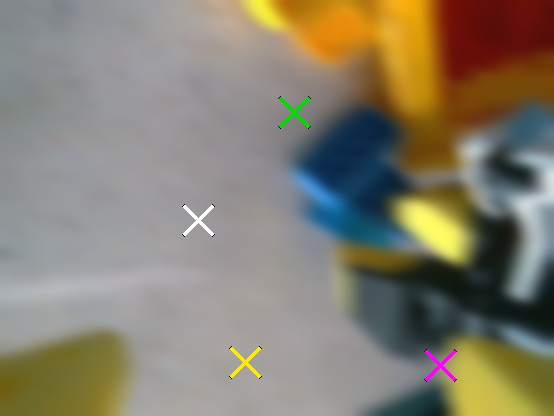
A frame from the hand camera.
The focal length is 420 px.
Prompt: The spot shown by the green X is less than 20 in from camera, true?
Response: Yes

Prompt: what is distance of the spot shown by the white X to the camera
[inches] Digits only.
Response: 9.2

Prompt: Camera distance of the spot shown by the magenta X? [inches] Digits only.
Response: 19.6

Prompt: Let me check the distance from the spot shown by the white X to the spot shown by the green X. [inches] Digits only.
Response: 3.3

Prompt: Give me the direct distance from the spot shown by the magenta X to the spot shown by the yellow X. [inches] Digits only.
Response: 12.0

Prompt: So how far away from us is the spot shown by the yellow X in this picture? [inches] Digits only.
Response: 11.7

